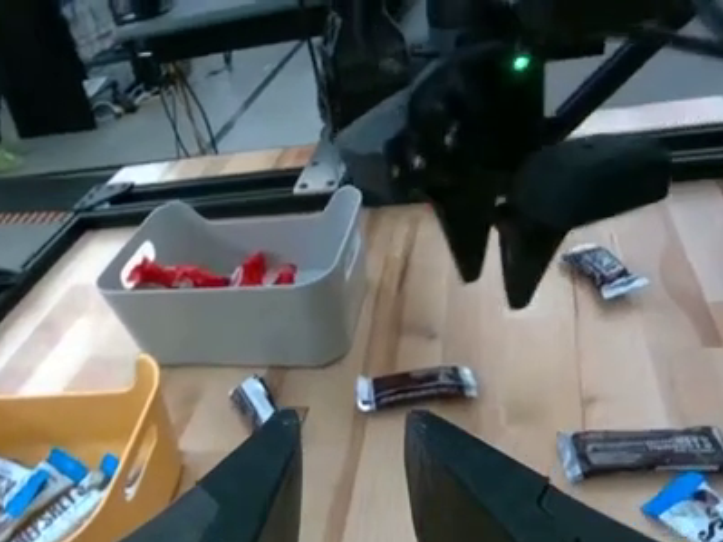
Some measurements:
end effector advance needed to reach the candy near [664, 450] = 179 millimeters
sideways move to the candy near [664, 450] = Right by 186 millimeters
